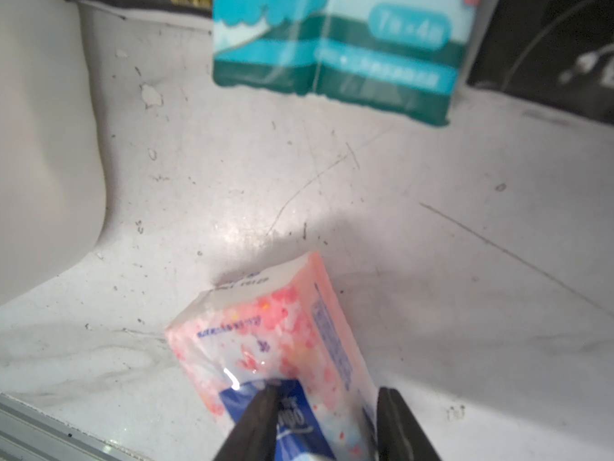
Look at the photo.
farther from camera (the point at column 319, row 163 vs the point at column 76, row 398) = The point at column 76, row 398
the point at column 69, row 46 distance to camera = 11 centimeters
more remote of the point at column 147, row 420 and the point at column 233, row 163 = The point at column 147, row 420
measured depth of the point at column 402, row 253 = 9 centimeters
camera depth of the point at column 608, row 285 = 8 centimeters
